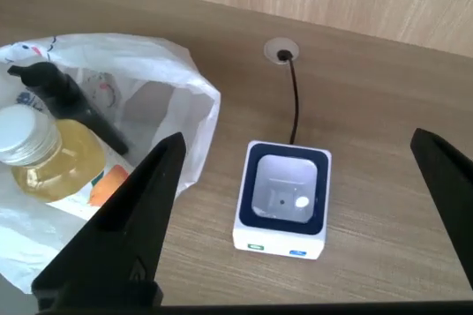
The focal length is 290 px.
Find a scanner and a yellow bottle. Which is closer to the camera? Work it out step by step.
Scanner: pixel (285, 202), depth ≈ 29.1 cm
Yellow bottle: pixel (42, 152), depth ≈ 19.2 cm
Compare the depths: 19.2 < 29.1
Closer: yellow bottle
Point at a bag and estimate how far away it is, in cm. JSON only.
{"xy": [169, 94], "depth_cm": 40.3}
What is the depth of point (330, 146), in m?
0.397
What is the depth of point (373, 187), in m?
0.371
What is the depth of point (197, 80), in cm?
32.3
